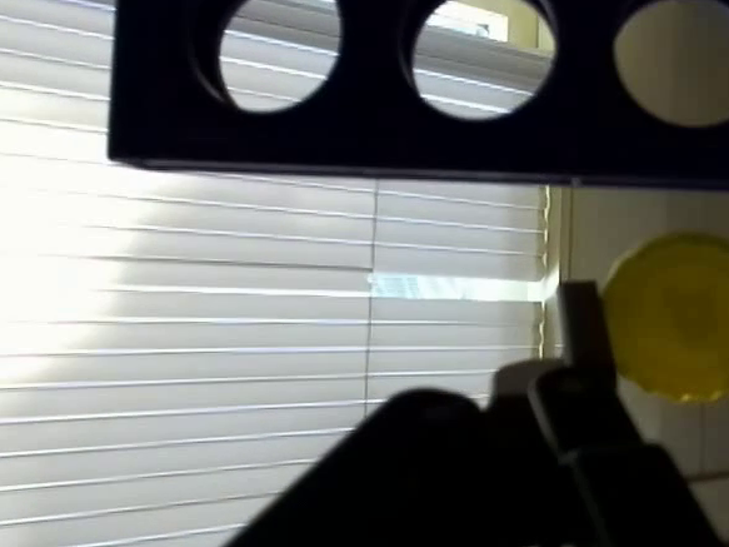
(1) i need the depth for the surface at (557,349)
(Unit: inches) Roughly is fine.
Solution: 31 inches
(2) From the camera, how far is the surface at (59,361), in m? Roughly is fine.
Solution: 0.62 metres
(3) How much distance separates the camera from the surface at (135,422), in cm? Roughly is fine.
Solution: 65 centimetres
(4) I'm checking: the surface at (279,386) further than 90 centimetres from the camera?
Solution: no
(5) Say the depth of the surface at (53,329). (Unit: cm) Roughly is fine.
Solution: 62 centimetres
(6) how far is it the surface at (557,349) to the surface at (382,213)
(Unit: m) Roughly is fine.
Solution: 0.20 metres
